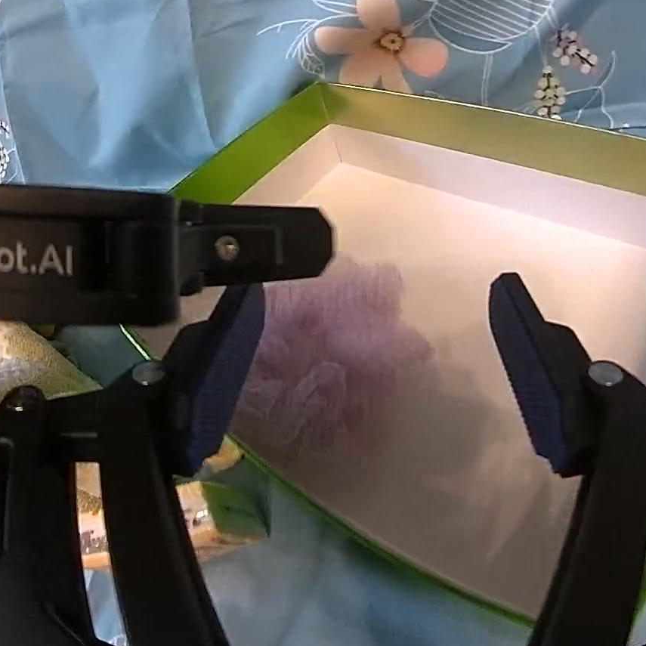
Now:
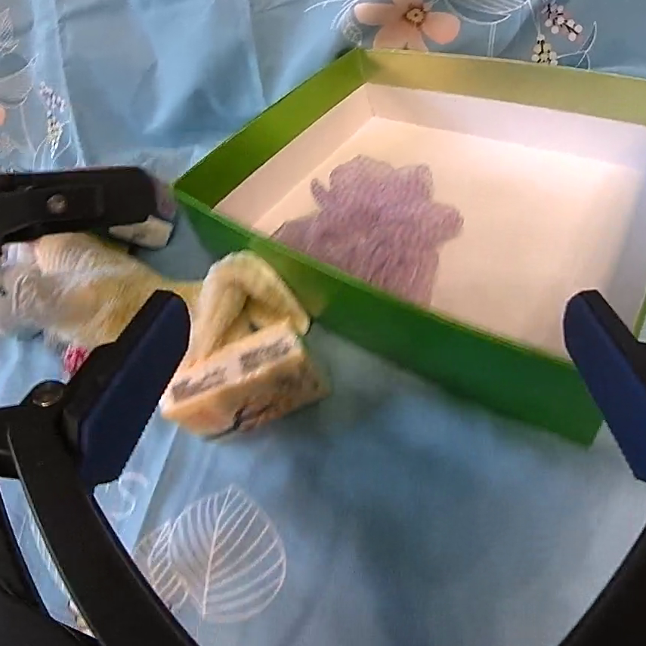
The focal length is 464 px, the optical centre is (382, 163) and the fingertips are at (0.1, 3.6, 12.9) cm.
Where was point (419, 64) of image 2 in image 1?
[396, 106]
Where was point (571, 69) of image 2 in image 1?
[593, 127]
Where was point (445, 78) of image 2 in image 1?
[428, 126]
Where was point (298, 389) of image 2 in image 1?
[219, 549]
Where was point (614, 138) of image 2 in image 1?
[639, 215]
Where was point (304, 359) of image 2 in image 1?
[219, 533]
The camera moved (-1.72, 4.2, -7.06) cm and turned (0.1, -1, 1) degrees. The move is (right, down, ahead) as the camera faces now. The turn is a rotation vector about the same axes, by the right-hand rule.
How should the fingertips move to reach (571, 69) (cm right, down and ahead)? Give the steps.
Same point in image 1: (593, 127)
Lens distortion: too large to triangulate
Depth by eye ~ 27.7 cm
Right of the camera ~ 12.2 cm
Down from the camera ~ -6.1 cm
Offset = (right, down, depth) - fingertips = (12.2, -6.1, 27.7) - (0.1, 3.6, 12.9) = (12.1, -9.7, 14.8) cm
If I closed now, would that point be between the fingertips? no
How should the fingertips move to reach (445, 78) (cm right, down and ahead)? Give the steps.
Same point in image 1: (428, 126)
Lens distortion: small
Without the rotation = (428, 126) rotated by (-0.1, 1, -1) degrees = (436, 126)
Shift in y = 126 - 78 = 48 px
Pixels from centre = 126 - 163 = -37 px
Depth = (focal length * move down - pixels from centre * move ahead) / shift = (464 * 4.2 - (-37) * (-7.06)) / 48 = (1948.8 - 261.22) / 48 = 1687.58 / 48 = 35.2 cm
Right of the camera ~ 4.9 cm
Down from the camera ~ -6.6 cm
Offset = (right, down, depth) - fingertips = (4.9, -6.6, 35.2) - (0.1, 3.6, 12.9) = (4.8, -10.2, 22.3) cm
If I closed now, would that point be between the fingertips? no
